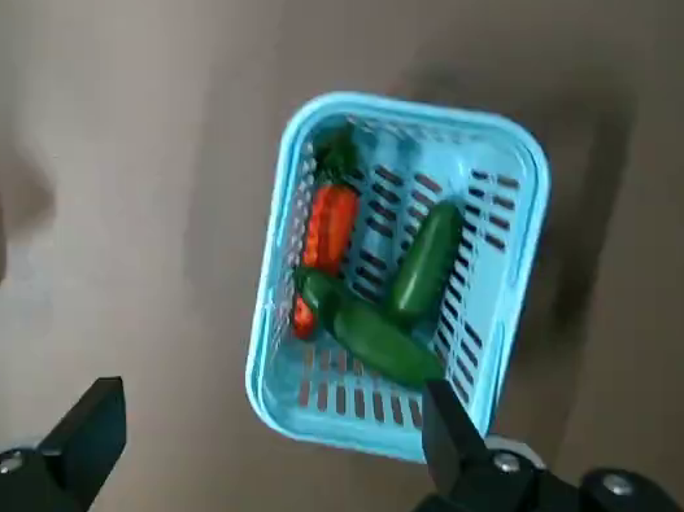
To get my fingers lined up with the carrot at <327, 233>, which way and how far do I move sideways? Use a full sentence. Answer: For the fingers to line up with the carrot at <327, 233>, the hand should shift 1.2in to the right.
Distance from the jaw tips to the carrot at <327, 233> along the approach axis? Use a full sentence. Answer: Along where the gripper points, the separation between its tips and the carrot at <327, 233> is 13.4in.
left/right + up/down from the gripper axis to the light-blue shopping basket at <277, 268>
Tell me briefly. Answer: Go 0.5in to the left and 0.9in down.
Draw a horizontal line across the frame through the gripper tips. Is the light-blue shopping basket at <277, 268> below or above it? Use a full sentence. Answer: In the frame, the light-blue shopping basket at <277, 268> is above the gripper tips.
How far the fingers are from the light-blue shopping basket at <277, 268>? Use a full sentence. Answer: From the end effector fingertips to the light-blue shopping basket at <277, 268> it is 9.6in.
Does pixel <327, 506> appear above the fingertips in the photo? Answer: No.
